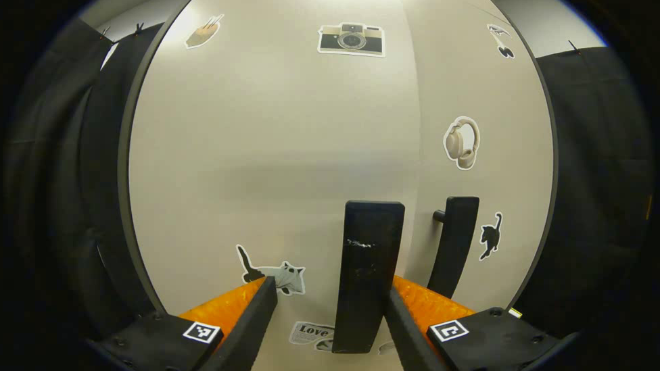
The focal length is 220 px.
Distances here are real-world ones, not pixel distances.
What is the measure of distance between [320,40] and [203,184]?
0.538ft

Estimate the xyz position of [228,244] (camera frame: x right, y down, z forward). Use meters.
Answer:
(-0.077, 0.053, 0.148)

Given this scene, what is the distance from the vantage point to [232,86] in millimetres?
142

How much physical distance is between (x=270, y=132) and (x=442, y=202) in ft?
0.491

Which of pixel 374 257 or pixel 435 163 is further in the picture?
pixel 435 163

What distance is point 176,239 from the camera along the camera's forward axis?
14.6 cm

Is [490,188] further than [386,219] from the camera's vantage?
Yes

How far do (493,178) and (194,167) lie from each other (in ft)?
0.886

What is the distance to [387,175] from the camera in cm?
15.2

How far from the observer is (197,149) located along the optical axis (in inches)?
5.64

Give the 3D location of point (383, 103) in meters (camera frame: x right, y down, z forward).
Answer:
(0.041, -0.070, 0.149)

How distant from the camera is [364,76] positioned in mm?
147

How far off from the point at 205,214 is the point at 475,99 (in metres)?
0.270

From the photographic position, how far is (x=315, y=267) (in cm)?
15.2

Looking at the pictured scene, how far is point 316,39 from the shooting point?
5.61 inches

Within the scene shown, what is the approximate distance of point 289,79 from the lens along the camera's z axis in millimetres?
144

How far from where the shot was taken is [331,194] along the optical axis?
0.150 metres

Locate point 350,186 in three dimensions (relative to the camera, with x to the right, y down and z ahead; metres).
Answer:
(0.014, 0.001, 0.150)

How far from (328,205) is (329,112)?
7.5 centimetres

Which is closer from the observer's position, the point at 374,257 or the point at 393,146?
the point at 374,257

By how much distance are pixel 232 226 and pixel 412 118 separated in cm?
16.7
